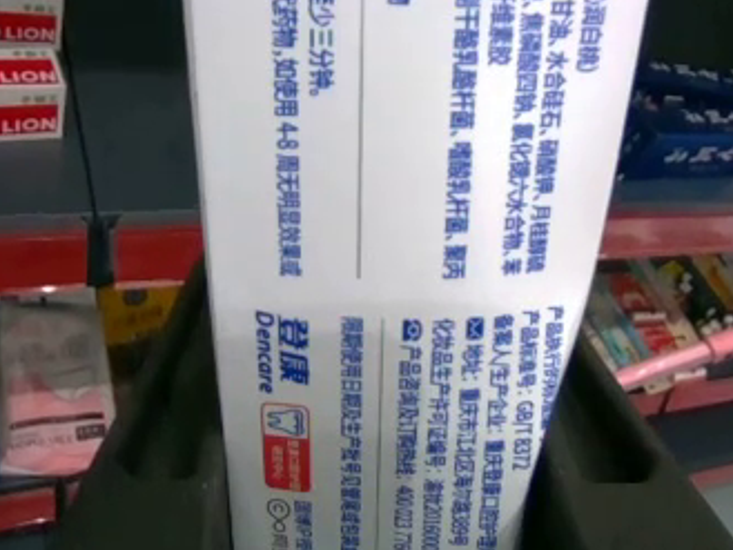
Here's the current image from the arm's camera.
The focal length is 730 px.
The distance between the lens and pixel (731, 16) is 109 cm.
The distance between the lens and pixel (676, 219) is 66 cm.
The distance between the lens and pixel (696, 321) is 127 cm.
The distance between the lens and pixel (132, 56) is 52 cm.
